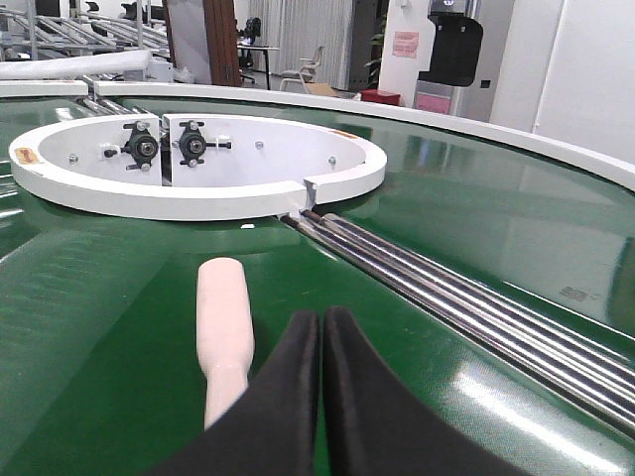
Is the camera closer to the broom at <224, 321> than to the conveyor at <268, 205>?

Yes.

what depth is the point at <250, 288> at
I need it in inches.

Around 19.7 in.

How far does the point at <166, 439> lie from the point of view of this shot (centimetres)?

Around 31.6 cm.

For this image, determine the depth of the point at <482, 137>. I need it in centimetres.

Around 139.4 cm.

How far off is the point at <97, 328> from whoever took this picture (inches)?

Around 16.5 in.

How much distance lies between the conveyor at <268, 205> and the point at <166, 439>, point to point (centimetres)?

Around 38.8 cm.

